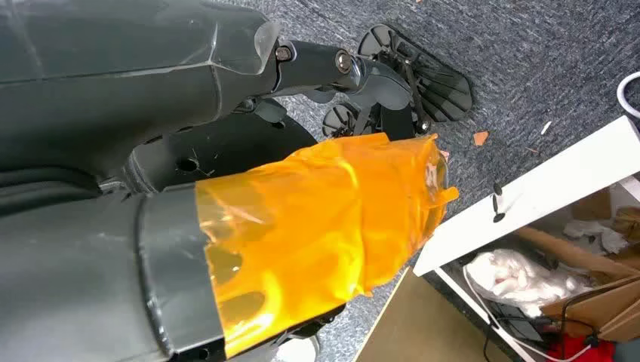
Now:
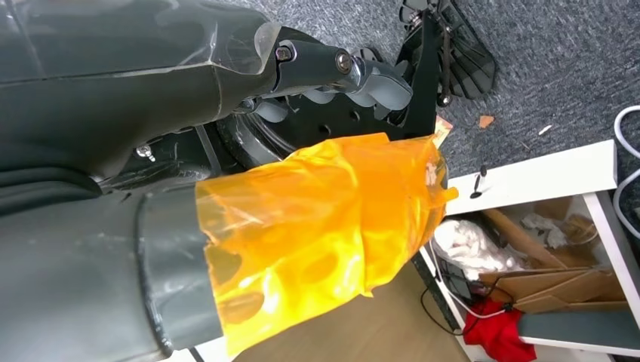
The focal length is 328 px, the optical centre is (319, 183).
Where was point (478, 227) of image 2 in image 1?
[516, 252]
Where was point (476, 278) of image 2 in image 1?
[539, 314]
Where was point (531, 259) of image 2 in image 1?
[595, 274]
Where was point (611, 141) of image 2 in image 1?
[624, 117]
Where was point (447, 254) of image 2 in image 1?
[494, 293]
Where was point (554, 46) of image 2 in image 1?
[519, 45]
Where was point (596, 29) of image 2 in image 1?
[554, 16]
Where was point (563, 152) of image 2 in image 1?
[576, 144]
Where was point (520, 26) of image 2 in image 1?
[477, 37]
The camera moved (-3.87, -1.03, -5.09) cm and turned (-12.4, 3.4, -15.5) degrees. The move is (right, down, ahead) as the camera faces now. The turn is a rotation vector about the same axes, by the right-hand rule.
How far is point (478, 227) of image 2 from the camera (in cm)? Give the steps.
In image 1: (516, 252)
Lens distortion: small
Without the rotation = (516, 252) rotated by (12.4, -3.4, 15.5) degrees = (470, 224)
Shift in x = 470 − 478 = -8 px, too small to triangulate
Estimated depth ≈ 65.2 cm
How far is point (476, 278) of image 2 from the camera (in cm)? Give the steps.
In image 1: (539, 314)
Lens distortion: small
Without the rotation = (539, 314) rotated by (12.4, -3.4, 15.5) degrees = (468, 280)
Shift in x = 468 − 476 = -8 px, too small to triangulate
Estimated depth ≈ 69.6 cm
